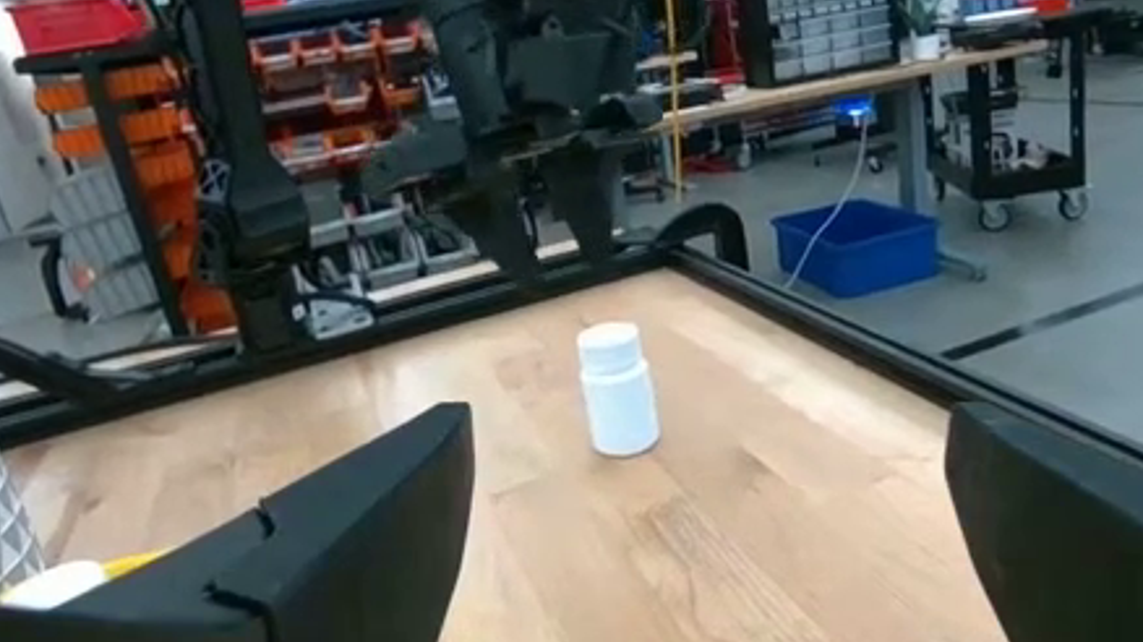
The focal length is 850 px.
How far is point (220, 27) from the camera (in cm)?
62.1
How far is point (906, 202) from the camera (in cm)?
320.3
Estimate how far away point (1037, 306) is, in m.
2.555
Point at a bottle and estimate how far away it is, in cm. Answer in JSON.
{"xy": [617, 387], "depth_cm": 47.4}
